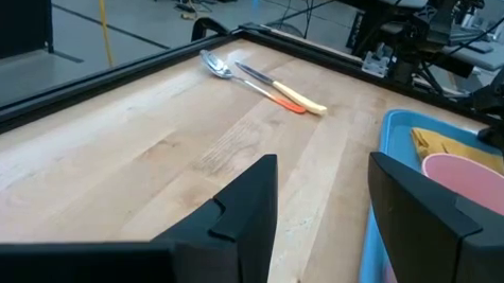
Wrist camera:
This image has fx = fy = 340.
### How far is it from the fingertips to the knife in millimetres? Number only.
424

